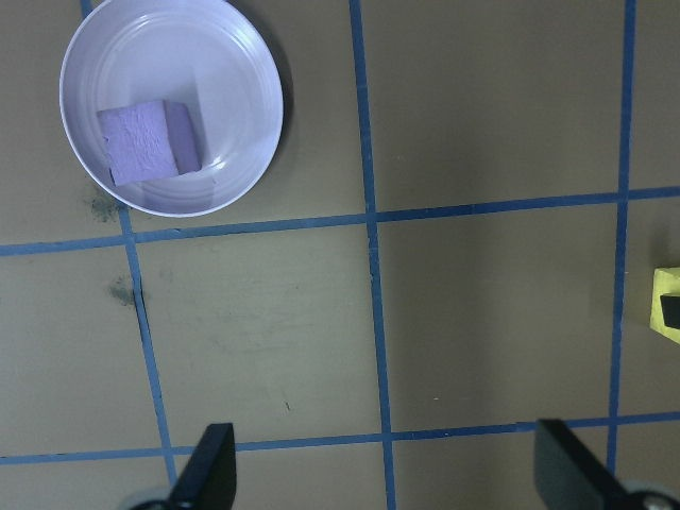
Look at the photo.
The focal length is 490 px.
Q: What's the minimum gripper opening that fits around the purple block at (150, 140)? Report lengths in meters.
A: Maybe 0.076 m.
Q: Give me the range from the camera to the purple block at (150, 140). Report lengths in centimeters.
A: Around 40.2 cm.
